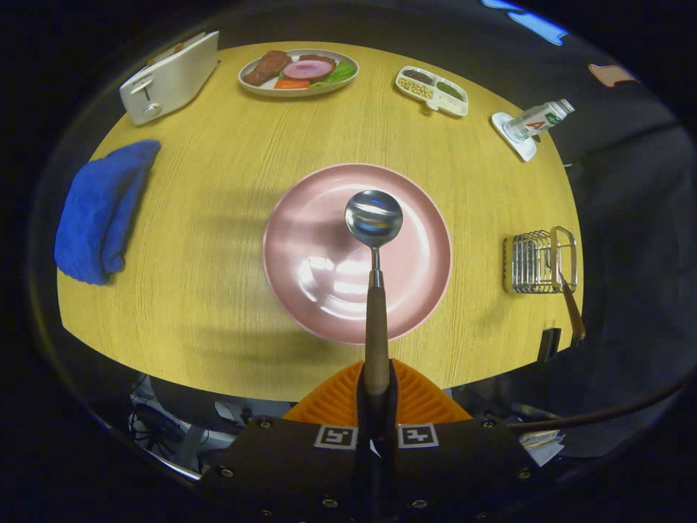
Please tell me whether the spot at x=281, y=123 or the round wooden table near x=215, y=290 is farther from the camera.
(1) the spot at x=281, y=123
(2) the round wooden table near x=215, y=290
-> (1) the spot at x=281, y=123
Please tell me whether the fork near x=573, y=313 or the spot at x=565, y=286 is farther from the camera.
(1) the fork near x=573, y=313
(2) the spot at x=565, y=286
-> (2) the spot at x=565, y=286
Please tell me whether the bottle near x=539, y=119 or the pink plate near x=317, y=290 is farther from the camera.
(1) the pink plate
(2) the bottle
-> (2) the bottle
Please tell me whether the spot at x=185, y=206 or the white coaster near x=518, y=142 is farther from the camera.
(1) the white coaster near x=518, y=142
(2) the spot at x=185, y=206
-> (1) the white coaster near x=518, y=142
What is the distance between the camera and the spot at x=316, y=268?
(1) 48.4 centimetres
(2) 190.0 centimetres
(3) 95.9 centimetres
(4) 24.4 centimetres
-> (4) 24.4 centimetres
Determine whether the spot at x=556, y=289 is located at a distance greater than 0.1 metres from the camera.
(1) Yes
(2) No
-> (1) Yes
